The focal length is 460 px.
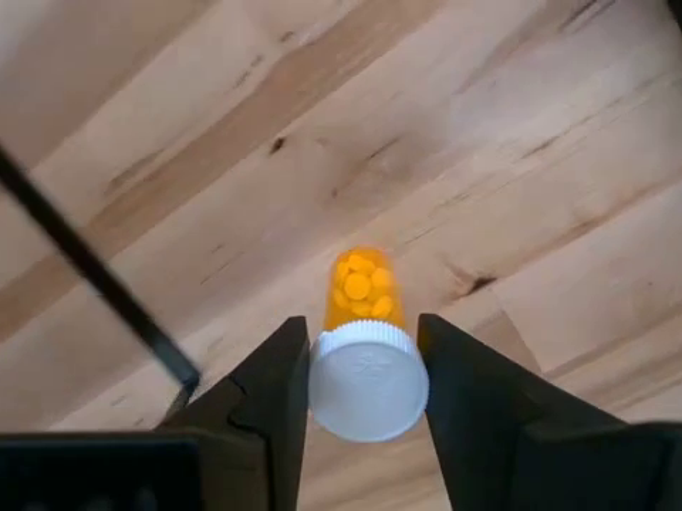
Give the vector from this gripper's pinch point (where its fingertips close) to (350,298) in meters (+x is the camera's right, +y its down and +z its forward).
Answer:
(-0.004, -0.007, 0.009)

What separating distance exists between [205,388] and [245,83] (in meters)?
0.13

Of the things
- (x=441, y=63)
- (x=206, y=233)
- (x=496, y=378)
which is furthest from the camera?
(x=206, y=233)

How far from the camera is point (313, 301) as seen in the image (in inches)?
7.20

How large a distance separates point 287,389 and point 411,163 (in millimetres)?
112

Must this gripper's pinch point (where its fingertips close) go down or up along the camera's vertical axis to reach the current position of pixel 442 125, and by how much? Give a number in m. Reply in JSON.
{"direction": "up", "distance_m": 0.063}

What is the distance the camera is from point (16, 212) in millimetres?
177

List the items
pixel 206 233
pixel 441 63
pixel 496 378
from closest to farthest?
pixel 496 378, pixel 441 63, pixel 206 233

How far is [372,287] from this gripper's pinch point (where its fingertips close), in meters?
0.02

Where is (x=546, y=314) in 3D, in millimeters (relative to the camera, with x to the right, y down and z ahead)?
(78, 23, 179)

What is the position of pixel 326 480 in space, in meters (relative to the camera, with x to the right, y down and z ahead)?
(-0.007, 0.104, 0.211)

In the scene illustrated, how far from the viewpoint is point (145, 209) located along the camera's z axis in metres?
0.17

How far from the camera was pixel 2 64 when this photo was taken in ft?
0.52

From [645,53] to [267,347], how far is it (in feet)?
0.49

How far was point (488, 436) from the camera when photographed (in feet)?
0.22

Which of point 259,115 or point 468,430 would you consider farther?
point 259,115

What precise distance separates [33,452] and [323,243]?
0.14 m

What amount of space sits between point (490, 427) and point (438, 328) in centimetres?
3.1

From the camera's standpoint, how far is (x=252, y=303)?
184 mm

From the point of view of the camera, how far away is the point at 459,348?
3.41 inches

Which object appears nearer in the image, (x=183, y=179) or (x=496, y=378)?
(x=496, y=378)

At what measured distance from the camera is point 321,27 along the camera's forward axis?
151 mm

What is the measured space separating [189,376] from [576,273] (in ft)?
0.53

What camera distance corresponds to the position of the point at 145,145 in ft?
0.55

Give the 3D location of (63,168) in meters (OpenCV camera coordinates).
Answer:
(-0.106, -0.033, 0.170)

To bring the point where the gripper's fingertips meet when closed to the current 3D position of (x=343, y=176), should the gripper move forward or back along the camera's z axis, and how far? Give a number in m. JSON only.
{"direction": "forward", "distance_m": 0.057}

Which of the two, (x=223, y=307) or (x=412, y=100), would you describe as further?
(x=223, y=307)
